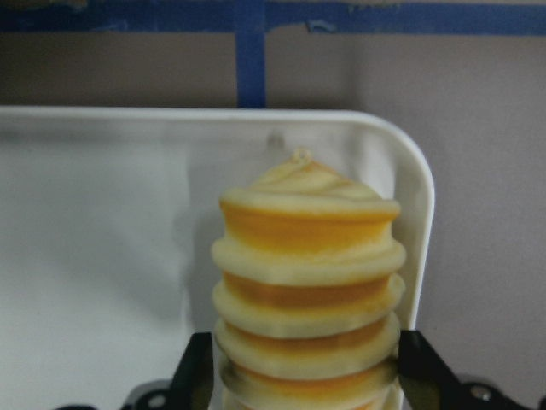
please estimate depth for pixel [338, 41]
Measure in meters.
0.131 m

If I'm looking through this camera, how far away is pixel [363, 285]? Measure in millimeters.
118 mm

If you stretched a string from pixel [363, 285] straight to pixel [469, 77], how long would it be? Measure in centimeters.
8.1 cm

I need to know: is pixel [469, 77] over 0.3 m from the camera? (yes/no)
no

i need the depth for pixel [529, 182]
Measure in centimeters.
14.9 cm

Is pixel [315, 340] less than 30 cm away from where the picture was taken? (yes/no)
yes

